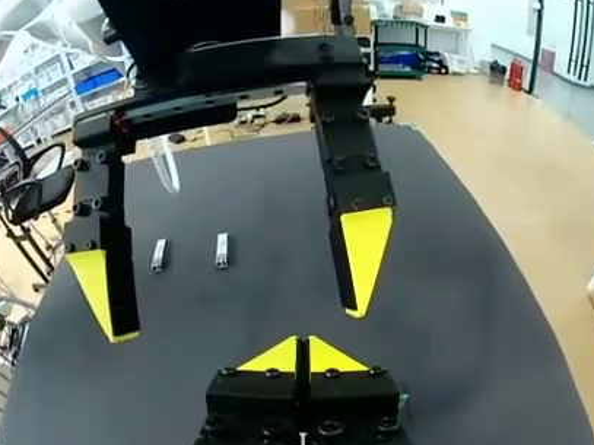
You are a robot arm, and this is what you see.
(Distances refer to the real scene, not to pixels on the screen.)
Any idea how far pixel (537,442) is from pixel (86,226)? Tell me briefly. The distance is about 0.356 meters.
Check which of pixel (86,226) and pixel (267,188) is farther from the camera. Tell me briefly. Pixel (267,188) is further away.
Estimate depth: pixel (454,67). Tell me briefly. Maybe 3.348 meters.
